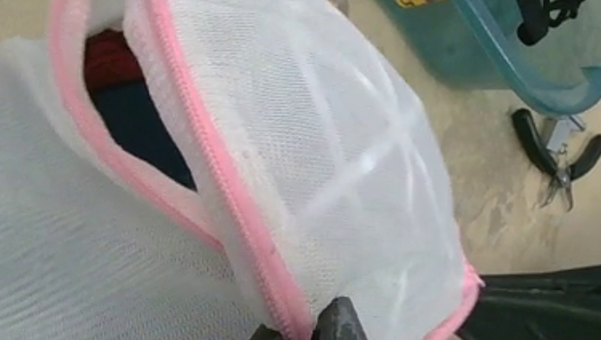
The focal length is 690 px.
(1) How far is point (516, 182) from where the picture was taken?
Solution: 0.499 m
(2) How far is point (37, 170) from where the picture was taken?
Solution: 0.169 m
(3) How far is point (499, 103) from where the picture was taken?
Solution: 0.494 m
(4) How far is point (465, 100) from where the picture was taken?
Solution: 0.472 m
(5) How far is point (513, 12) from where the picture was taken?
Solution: 0.413 m
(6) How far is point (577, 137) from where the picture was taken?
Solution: 0.544 m
